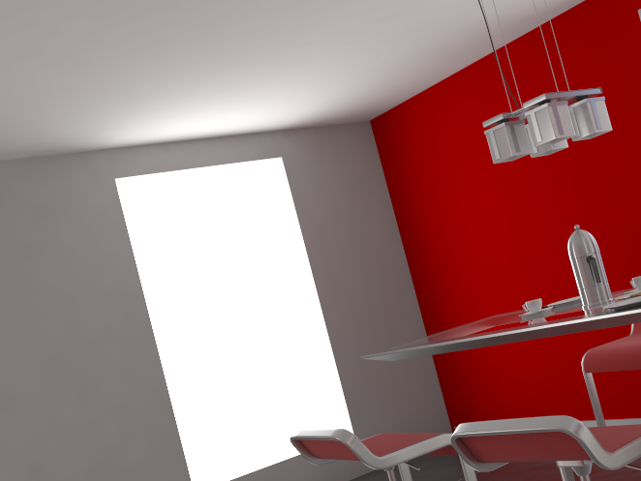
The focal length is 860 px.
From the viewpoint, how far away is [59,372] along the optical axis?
518cm

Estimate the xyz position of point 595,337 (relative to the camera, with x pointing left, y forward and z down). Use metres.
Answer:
(-1.74, 5.40, 0.61)

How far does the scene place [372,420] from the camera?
6.30 meters

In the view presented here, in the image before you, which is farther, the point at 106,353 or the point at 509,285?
the point at 509,285

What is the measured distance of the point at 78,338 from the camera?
208 inches

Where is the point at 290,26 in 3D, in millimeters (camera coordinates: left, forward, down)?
(143, 4231, -1039)

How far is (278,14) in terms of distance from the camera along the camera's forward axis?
4018 mm

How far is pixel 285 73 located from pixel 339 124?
177 centimetres

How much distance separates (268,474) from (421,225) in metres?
2.20

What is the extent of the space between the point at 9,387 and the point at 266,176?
98.6 inches

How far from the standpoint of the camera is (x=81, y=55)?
12.8 ft

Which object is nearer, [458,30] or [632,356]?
[632,356]

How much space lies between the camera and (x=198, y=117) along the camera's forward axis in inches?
215

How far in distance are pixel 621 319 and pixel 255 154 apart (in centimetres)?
409

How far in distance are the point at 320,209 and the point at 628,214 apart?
7.52ft

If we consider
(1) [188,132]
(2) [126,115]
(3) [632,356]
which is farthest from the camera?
(1) [188,132]

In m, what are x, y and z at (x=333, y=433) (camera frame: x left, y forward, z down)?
(-0.04, 2.62, 0.59)

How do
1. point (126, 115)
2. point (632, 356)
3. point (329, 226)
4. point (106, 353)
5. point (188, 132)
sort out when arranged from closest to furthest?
point (632, 356) → point (126, 115) → point (106, 353) → point (188, 132) → point (329, 226)

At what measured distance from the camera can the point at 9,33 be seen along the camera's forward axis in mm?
3465

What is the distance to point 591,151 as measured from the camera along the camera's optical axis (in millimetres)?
5213

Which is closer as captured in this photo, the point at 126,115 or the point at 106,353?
the point at 126,115

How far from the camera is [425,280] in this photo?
21.8 feet

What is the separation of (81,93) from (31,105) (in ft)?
0.86
